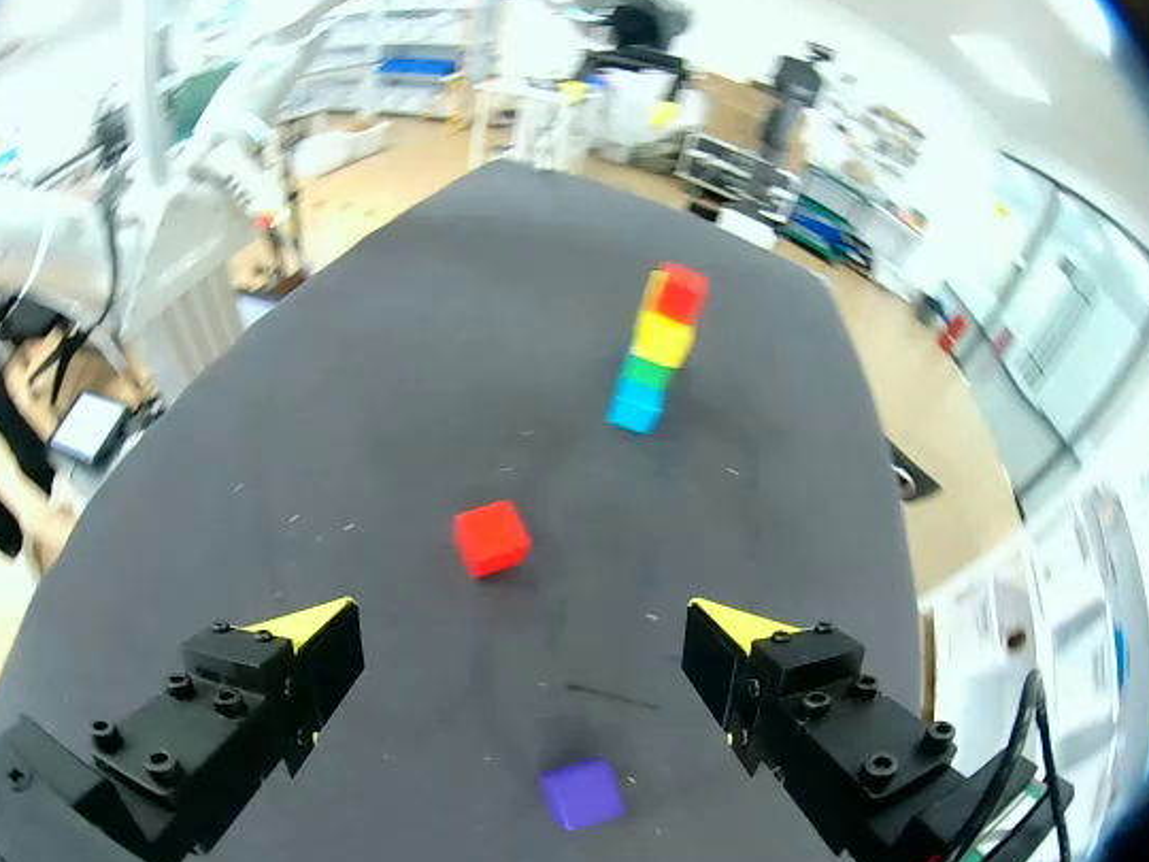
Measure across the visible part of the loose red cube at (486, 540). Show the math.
True span ≈ 3.9 cm
Opposite edges: (459, 550), (525, 528)
Span in the image = √((525 - 459)² + (550 - 528)²) = 70 px
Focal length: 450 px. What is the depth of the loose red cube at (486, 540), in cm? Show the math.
Distance from the camera = focal length × true span / span in the image = 450 × 3.9 / 70 = 25.1 cm
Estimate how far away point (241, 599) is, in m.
0.211
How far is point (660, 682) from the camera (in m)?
0.234
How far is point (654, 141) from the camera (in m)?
3.352
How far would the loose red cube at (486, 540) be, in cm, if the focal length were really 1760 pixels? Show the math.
Distance from the camera = focal length × true span / span in the image = 1760 × 3.9 / 70 = 98.1 cm
